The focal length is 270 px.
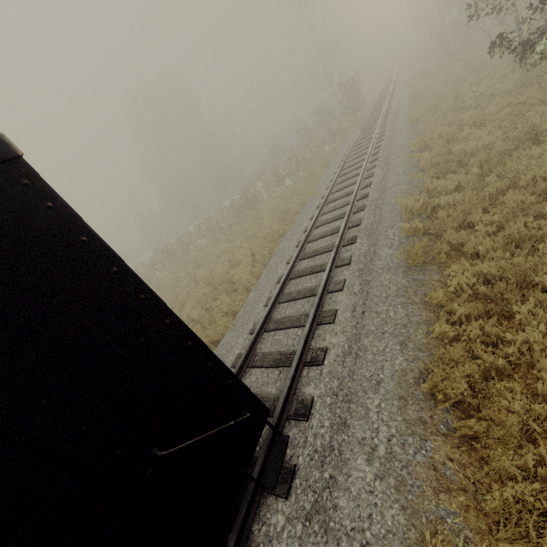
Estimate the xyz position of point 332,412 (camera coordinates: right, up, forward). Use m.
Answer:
(0.92, -2.19, 4.32)

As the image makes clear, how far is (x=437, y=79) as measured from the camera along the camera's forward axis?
2089cm

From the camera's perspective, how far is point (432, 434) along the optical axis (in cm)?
358

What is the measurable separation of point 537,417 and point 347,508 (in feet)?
8.52

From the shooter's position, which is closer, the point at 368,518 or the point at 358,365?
the point at 368,518

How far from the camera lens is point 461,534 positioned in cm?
289

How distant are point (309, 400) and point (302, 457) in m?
0.85

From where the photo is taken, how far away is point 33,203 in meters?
2.05

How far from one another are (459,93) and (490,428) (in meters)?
16.5

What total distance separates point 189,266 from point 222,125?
28617mm

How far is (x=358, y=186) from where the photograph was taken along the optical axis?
1101cm

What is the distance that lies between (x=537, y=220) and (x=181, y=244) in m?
23.8

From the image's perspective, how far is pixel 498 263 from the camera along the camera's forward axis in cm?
484

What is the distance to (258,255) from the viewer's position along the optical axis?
12.4 meters

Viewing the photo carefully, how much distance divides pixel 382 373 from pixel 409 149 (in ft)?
37.8

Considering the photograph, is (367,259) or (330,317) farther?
(367,259)

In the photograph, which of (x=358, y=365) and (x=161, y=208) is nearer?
(x=358, y=365)

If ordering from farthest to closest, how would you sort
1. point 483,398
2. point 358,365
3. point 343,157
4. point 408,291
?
point 343,157
point 408,291
point 358,365
point 483,398

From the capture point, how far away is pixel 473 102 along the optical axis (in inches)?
508

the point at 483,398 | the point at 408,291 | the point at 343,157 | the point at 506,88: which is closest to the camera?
the point at 483,398

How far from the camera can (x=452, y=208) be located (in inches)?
289

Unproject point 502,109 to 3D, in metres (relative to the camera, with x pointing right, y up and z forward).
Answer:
(8.97, 6.42, 10.73)

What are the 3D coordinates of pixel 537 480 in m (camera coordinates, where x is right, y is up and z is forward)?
(2.92, -2.30, 3.03)
